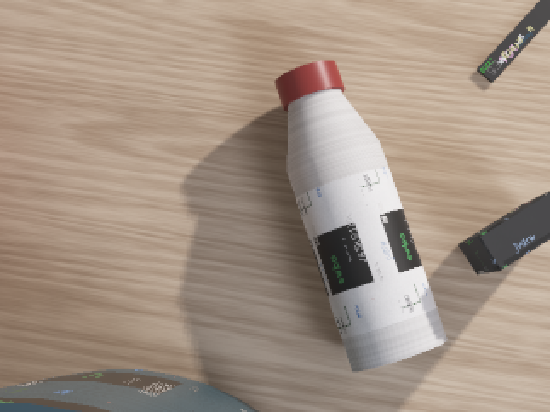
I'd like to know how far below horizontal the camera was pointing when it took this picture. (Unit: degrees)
83
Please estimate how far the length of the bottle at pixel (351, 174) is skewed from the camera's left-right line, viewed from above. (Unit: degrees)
72
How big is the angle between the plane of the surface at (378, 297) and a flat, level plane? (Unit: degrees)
5
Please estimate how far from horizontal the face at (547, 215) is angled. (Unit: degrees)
0
